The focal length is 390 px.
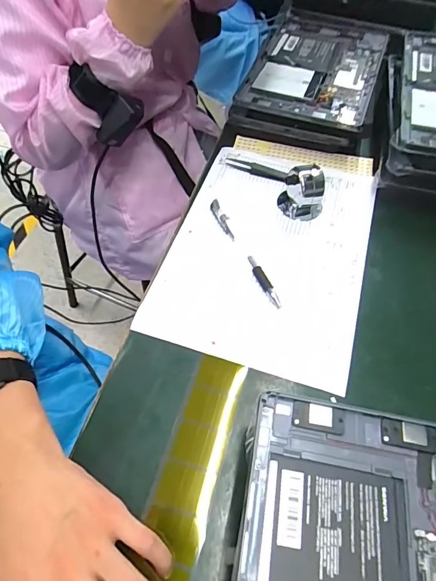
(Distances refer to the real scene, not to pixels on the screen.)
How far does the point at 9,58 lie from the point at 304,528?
551 millimetres

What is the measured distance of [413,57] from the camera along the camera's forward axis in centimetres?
51.8

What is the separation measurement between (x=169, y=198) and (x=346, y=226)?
1.085 feet

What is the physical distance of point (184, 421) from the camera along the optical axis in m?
0.330

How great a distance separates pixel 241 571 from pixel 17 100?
21.04 inches

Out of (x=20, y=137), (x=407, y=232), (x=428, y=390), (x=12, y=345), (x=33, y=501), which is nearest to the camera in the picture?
(x=33, y=501)

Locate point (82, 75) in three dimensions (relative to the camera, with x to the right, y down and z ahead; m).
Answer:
(-0.162, -0.257, 0.469)

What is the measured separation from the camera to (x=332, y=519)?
0.252 meters

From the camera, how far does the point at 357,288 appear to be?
42.2 centimetres

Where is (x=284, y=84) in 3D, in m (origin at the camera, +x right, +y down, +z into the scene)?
(0.091, -0.279, 0.532)

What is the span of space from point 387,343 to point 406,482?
0.482 feet

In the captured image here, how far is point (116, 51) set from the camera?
44.4cm

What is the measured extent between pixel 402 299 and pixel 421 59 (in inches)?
13.16

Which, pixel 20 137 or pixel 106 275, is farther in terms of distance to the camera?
pixel 106 275

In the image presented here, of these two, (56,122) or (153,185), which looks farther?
(153,185)

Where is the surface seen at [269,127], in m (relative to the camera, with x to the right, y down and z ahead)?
(0.069, -0.219, 0.529)

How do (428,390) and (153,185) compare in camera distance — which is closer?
(428,390)

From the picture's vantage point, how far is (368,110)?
1.620ft

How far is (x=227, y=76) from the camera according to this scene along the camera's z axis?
1120mm

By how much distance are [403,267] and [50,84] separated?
0.480 metres

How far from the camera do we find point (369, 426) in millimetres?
284

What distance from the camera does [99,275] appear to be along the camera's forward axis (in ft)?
4.079

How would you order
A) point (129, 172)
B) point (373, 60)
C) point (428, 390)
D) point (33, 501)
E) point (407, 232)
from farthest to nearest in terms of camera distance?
point (129, 172), point (373, 60), point (407, 232), point (428, 390), point (33, 501)
